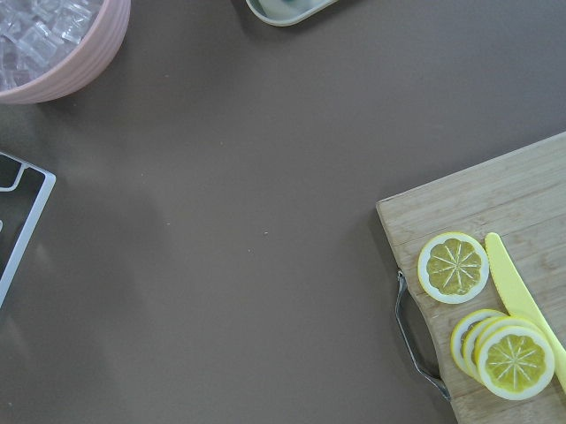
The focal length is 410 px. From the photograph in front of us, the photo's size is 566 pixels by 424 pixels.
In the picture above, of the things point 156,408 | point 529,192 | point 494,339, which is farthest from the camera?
point 156,408

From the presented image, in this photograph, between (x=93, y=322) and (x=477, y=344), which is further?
(x=93, y=322)

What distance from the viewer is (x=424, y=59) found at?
0.370 meters

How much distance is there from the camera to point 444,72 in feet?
1.209

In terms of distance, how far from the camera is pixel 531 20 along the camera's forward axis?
1.199 feet

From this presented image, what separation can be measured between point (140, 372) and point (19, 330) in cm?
12.3

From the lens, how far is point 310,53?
378mm

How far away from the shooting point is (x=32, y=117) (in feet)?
1.293

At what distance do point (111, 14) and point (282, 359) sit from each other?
0.309m

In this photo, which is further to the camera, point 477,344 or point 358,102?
point 358,102

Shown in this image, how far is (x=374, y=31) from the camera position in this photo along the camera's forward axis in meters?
0.375

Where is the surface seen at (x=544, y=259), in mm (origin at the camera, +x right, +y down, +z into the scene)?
(217, 37, 342)

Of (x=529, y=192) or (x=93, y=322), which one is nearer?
(x=529, y=192)

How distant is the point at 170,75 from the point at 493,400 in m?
0.401

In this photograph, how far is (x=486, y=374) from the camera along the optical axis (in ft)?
1.052

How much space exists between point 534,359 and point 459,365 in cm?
5.6

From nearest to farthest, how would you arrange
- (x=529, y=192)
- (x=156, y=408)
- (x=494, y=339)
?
(x=494, y=339)
(x=529, y=192)
(x=156, y=408)

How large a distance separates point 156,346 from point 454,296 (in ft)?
0.864

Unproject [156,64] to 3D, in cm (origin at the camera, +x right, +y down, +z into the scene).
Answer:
(-11.9, -14.1, 38.8)

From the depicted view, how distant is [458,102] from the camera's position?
14.41 inches

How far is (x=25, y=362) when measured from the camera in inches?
14.96

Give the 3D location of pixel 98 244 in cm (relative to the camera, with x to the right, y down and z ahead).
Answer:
(-17.1, 2.8, 38.2)

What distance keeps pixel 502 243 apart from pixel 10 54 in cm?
42.3
